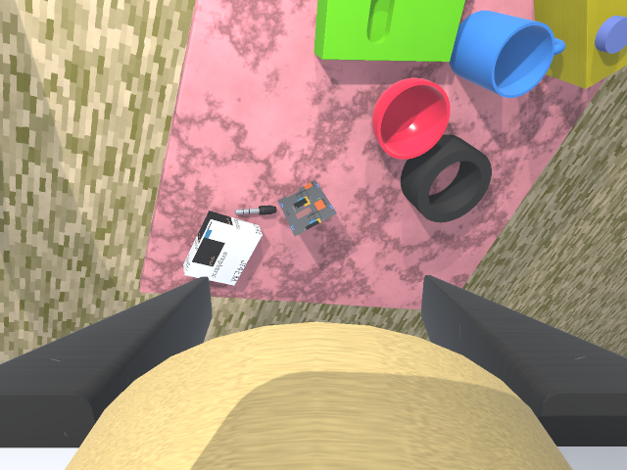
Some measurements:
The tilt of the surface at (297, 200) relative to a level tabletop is 90 degrees.
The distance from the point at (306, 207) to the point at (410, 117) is 168 millimetres.
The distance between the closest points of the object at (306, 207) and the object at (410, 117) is 84 millimetres.
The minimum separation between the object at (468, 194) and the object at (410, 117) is 21 millimetres.
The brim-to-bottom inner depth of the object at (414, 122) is 38 millimetres.
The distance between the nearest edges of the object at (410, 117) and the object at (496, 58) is 33 millimetres.
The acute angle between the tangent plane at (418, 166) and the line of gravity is 0 degrees.
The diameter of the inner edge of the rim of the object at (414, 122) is 82 millimetres.
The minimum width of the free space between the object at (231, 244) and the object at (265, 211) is 8 millimetres.
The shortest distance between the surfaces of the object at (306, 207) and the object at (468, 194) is 112 millimetres.
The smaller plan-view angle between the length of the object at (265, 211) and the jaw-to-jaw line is 7 degrees.
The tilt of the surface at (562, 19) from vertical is 0 degrees.
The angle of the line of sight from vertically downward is 40 degrees.
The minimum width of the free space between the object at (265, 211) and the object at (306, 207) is 6 millimetres.
